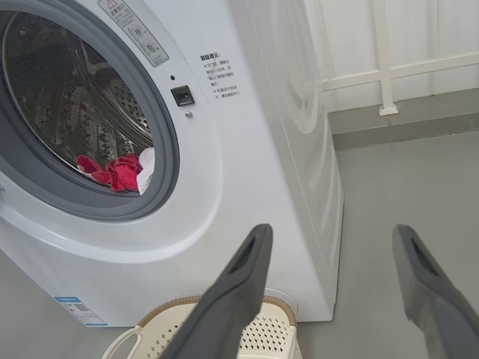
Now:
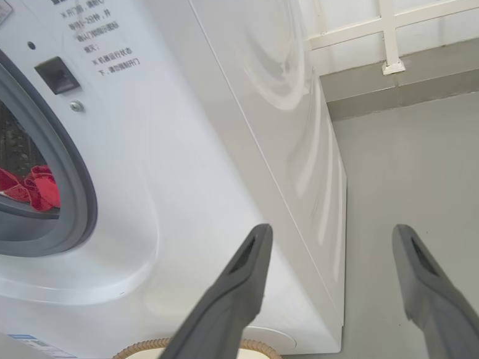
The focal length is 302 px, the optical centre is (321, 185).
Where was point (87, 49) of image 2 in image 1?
[212, 84]
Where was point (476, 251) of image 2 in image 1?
[444, 255]
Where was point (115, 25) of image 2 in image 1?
[232, 74]
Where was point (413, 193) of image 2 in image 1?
[399, 210]
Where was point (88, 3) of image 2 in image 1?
[220, 62]
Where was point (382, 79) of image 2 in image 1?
[378, 119]
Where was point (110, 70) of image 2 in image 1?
[222, 96]
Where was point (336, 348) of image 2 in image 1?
[329, 318]
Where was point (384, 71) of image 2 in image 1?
[380, 112]
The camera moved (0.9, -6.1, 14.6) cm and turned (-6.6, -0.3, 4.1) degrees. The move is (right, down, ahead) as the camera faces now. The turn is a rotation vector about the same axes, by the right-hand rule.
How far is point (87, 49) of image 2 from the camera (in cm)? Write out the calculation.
In image 1: (212, 84)
Lens distortion: too large to triangulate
Depth by eye ≈ 17.1 cm
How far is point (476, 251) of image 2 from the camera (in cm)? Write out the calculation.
In image 1: (444, 255)
Lens distortion: small
With the camera's turn undone = (444, 255) rotated by (6.6, 0.3, -4.1) degrees = (447, 210)
Shift in y = 210 − 251 = -41 px
Pixels from centre = 210 − 185 = 25 px
Depth = (focal length × move down − pixels from centre × move ahead) ÷ shift = (302 × (-6.1) − 25 × 14.6) ÷ (-41) = (-1842.2 − 365) ÷ (-41) = -2207.2 ÷ (-41) = 53.8 cm
